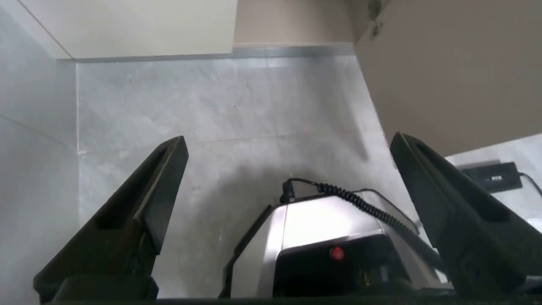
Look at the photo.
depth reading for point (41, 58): 59 cm.
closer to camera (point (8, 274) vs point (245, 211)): Point (8, 274).
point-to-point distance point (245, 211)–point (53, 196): 45 cm.
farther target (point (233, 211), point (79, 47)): Point (233, 211).
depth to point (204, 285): 71 cm.
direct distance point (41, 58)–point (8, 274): 43 cm.
